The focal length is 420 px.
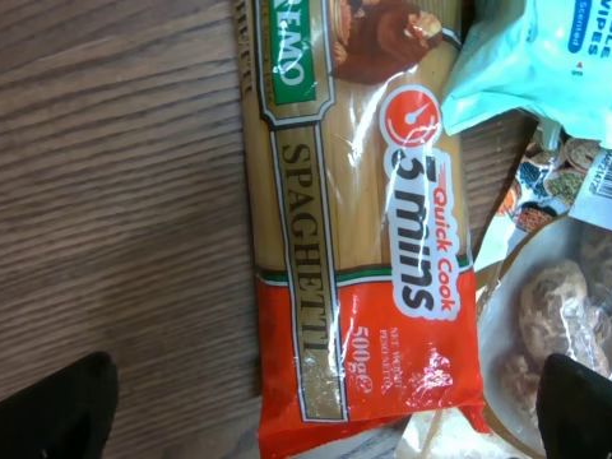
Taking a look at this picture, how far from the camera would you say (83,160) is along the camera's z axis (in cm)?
16.3

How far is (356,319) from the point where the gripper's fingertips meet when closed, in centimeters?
4.4

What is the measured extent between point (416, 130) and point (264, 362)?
0.326 ft

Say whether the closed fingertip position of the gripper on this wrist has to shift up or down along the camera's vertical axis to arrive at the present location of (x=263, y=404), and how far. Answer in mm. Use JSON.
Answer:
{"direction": "down", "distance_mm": 33}

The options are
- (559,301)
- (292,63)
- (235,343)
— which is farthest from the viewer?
(235,343)

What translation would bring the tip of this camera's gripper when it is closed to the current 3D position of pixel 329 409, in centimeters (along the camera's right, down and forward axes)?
(0.6, 3.0, 5.0)

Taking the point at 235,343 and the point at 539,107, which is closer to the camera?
the point at 539,107

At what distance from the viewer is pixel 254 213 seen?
0.488 ft

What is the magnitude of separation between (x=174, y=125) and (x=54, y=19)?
2.24 inches

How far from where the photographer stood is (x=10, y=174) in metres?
0.162

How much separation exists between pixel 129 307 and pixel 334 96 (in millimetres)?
118

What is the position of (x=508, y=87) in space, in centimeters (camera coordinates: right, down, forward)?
(6.2, -4.4, 12.5)

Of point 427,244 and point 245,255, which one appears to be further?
point 245,255

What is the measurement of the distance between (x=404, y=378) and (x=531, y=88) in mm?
101

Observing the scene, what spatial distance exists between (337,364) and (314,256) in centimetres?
3.8

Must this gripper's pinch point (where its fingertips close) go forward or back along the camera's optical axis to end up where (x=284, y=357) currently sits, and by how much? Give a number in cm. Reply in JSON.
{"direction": "forward", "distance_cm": 5.1}

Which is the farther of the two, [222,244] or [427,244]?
[222,244]

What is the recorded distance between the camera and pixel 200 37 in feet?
0.525

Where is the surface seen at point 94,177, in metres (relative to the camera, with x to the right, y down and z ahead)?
(-0.082, -0.020, 0.164)

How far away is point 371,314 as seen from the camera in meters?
0.135

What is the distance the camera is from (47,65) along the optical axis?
158 millimetres

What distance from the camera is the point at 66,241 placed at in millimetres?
167

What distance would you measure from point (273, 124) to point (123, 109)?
6.8 cm

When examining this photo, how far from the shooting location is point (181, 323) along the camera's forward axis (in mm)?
174

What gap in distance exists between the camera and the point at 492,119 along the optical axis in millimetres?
171

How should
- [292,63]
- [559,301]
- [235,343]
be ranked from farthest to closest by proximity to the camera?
[235,343] → [559,301] → [292,63]

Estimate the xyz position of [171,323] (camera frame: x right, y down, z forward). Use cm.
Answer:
(-5.6, 3.9, 17.4)
